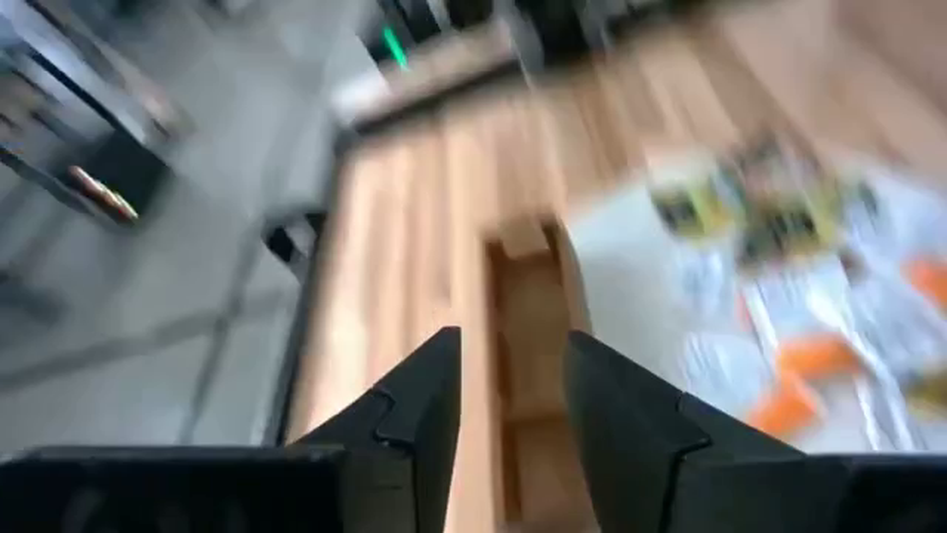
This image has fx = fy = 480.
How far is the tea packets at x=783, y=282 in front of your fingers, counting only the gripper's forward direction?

about 233 mm

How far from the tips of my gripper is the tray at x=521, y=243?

about 337 mm

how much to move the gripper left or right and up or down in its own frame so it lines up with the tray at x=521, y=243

29 mm to the right, 72 mm down

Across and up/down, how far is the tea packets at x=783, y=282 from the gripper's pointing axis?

216 mm to the right, 73 mm down

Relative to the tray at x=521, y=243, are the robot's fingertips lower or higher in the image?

lower

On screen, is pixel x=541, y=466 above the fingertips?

no

